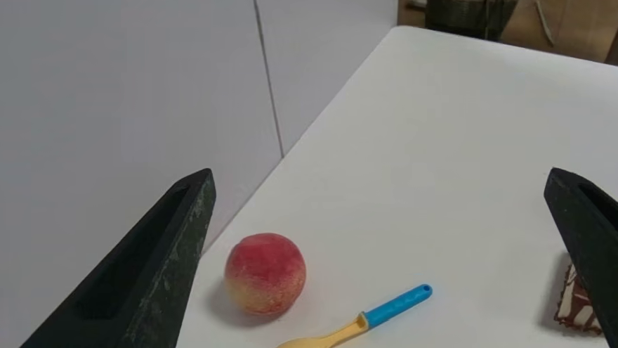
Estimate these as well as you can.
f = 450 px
**Question:** depth check: the surface at (x=348, y=260) beyond the surface at (x=387, y=341)?
(A) Yes
(B) No
**Answer:** A

**Question:** depth check: the surface at (x=480, y=169) beyond the surface at (x=250, y=344)?
(A) No
(B) Yes
**Answer:** B

**Question:** depth check: the surface at (x=586, y=7) beyond the surface at (x=156, y=172)?
(A) Yes
(B) No
**Answer:** A

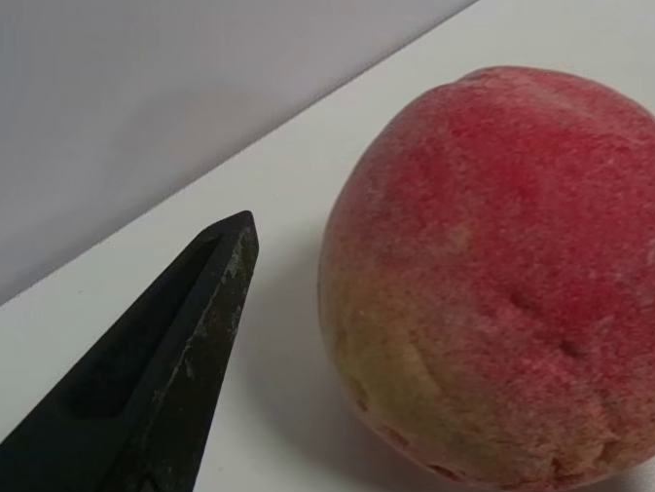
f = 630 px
**Question:** depth check: the surface at (x=446, y=397) beyond the surface at (x=32, y=74)?
(A) Yes
(B) No
**Answer:** B

**Question:** depth check: the surface at (x=3, y=31) beyond the surface at (x=66, y=421)?
(A) Yes
(B) No
**Answer:** A

**Question:** depth check: the surface at (x=71, y=210) beyond the surface at (x=624, y=454)?
(A) No
(B) Yes
**Answer:** B

